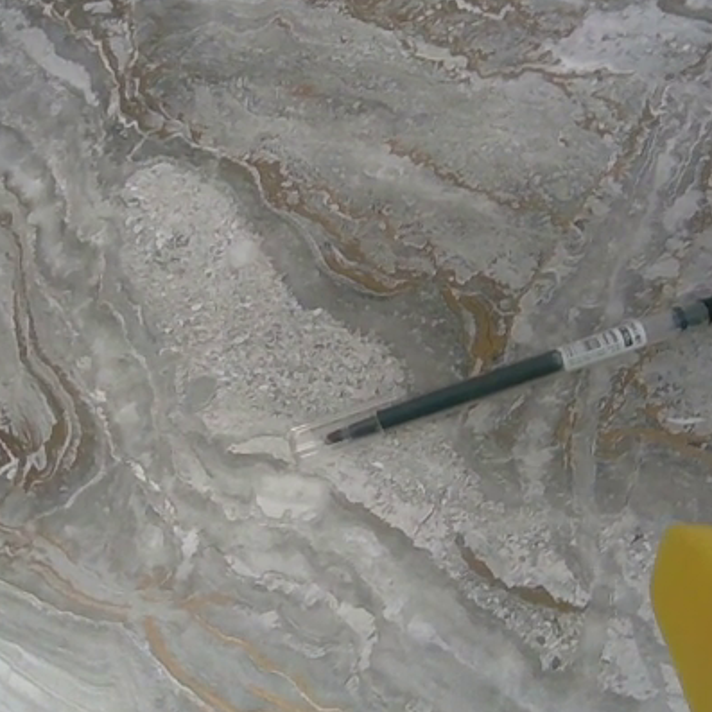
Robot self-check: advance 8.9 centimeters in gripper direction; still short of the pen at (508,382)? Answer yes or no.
yes
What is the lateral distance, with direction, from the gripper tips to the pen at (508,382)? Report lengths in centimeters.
6.1 to the right
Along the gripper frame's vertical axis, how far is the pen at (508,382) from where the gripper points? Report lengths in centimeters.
4.6 down
